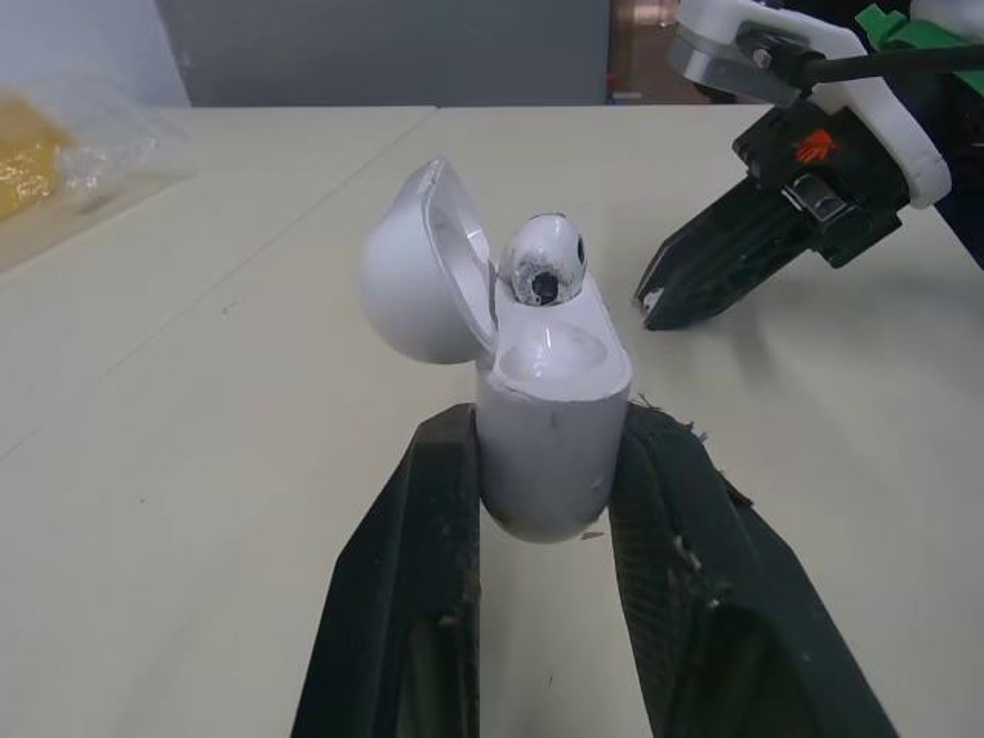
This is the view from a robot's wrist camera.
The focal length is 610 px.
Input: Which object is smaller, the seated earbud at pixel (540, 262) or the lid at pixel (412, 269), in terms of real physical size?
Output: the seated earbud
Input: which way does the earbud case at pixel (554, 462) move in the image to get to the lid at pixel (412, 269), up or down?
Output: up
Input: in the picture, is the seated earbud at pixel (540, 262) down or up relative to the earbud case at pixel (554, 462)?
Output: up
